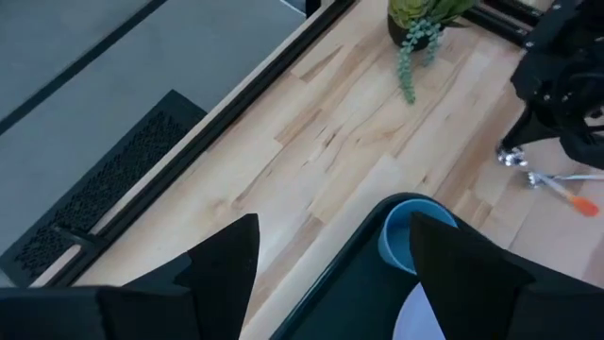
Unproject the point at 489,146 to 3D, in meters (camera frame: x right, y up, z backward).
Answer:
(0.295, 0.042, -0.484)

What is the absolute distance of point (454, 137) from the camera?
49.2 centimetres

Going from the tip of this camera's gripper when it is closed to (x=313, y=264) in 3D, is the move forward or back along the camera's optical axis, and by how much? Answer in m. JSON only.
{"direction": "forward", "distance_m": 0.322}

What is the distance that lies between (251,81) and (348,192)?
0.818 ft

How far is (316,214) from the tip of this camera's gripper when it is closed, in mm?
350

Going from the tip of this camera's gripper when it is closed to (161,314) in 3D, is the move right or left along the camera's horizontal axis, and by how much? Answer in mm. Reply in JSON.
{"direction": "left", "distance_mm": 32}

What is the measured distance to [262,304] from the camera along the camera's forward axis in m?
0.415

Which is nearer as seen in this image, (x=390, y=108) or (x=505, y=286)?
(x=505, y=286)

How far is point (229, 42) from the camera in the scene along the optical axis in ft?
5.394

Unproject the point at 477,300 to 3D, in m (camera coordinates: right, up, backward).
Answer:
(0.040, -0.029, -0.070)

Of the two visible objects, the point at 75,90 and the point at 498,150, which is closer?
the point at 498,150

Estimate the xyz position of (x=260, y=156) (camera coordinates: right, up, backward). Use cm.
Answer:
(-7.2, 2.7, -49.2)

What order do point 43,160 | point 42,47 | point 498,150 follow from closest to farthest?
point 498,150 < point 43,160 < point 42,47

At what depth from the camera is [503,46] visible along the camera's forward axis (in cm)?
55.2

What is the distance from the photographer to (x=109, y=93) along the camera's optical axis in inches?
61.11

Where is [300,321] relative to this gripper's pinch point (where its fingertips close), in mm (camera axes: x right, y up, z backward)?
(-16, -177, -292)

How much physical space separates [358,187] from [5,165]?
1.797 m

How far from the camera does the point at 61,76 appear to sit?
1594 mm

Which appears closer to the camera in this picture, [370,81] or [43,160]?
[370,81]

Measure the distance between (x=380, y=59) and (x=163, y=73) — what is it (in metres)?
1.387

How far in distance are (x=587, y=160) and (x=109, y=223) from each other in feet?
1.997

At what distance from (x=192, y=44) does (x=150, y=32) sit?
26.7cm

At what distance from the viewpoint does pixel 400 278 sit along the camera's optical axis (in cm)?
41.9

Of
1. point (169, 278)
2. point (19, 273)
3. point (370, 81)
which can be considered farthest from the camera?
point (19, 273)

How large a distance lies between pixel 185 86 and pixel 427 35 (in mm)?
1336

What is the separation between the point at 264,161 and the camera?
0.490m

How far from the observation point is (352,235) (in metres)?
0.427
